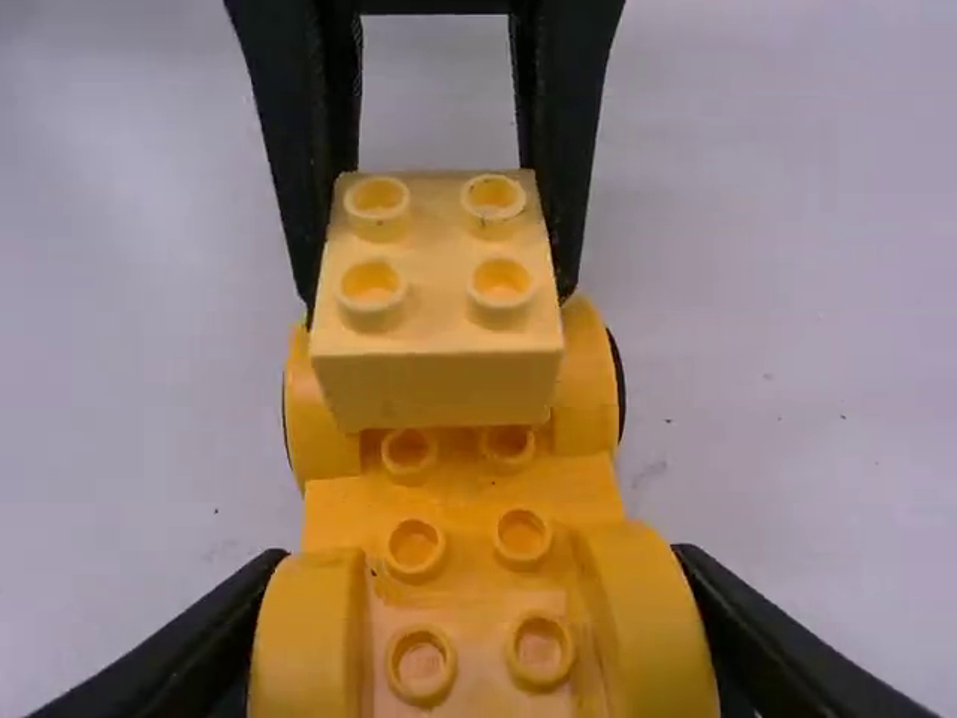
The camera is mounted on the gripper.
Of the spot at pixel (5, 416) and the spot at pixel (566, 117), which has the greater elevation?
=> the spot at pixel (566, 117)
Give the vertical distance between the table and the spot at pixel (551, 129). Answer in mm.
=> approximately 63 millimetres
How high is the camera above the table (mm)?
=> approximately 108 millimetres
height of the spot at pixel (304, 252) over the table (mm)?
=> approximately 50 millimetres
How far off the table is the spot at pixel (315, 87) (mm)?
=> approximately 68 millimetres
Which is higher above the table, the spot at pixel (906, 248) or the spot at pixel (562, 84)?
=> the spot at pixel (562, 84)
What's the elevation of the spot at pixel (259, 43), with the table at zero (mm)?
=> approximately 74 millimetres
